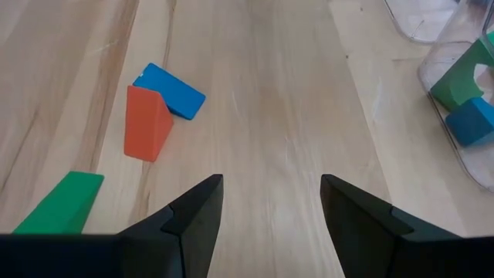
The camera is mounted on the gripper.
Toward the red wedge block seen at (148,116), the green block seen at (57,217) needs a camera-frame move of 2.2 inches right, 2.9 inches up and 0.9 inches forward.
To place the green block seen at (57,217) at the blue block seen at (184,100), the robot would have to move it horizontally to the right in the image.
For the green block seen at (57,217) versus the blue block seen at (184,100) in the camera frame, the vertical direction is down.
